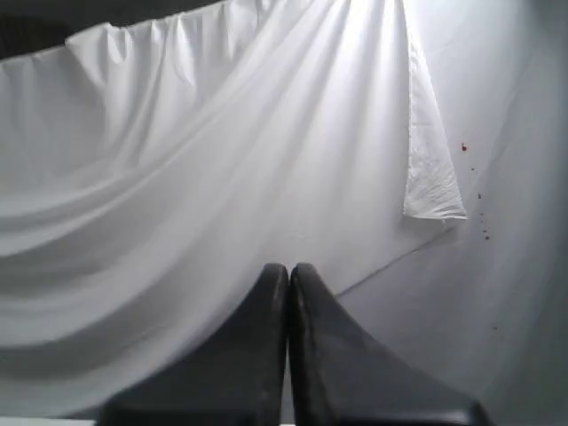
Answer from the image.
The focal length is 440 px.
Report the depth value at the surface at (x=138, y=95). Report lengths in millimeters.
1304 mm

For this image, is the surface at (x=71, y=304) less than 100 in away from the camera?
yes

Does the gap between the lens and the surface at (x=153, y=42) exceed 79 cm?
yes

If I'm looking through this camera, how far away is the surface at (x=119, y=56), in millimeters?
1283 mm

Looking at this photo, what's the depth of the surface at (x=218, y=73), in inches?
48.0 in

